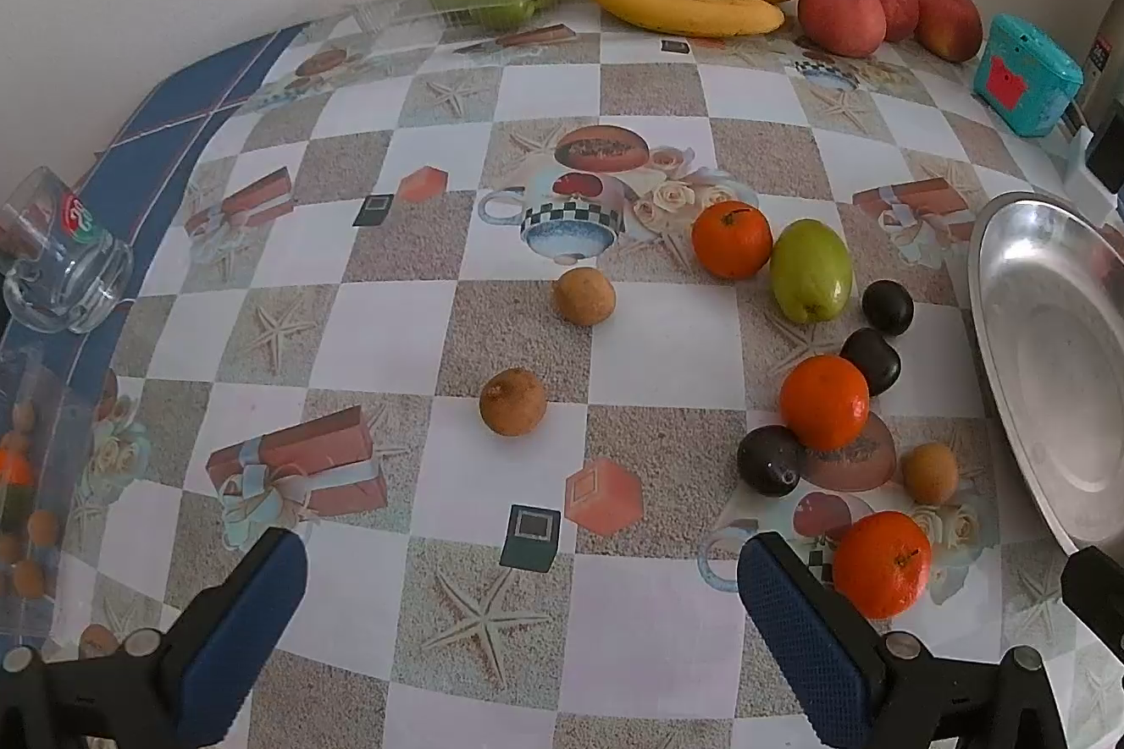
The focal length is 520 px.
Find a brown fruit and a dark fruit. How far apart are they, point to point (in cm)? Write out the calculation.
Brown fruit: pixel (515, 397), depth ≈ 19.7 cm
Dark fruit: pixel (887, 305), depth ≈ 18.9 cm
Difference across the image ≈ 17.1 cm
Depth difference = 19.7 − 18.9 = 0.8 cm
Total distance = √(difference across the image² + depth difference²) = √(17.1² + 0.8²) = 17.1 cm
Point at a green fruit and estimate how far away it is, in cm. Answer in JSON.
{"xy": [811, 263], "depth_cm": 18.6}
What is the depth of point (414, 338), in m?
0.241
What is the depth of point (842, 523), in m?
0.172
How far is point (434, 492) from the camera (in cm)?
20.7
